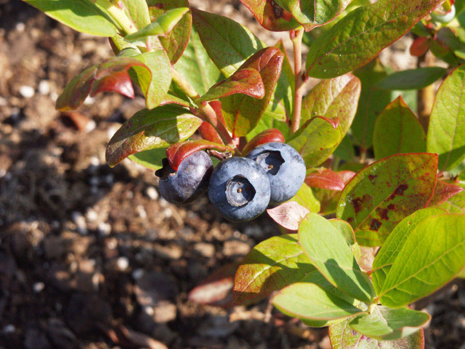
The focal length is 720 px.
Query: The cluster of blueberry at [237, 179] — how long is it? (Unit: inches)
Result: Somewhere around 1.4in.
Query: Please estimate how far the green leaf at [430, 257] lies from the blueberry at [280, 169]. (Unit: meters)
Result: It's about 0.041m.
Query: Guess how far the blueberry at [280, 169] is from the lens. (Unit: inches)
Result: It's roughly 6.8in from the lens.
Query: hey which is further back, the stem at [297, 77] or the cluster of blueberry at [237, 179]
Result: The stem is further away.
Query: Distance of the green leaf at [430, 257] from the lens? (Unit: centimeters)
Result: Approximately 15.4cm.
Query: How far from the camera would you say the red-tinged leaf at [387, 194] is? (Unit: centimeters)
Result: It's 18.6cm away.
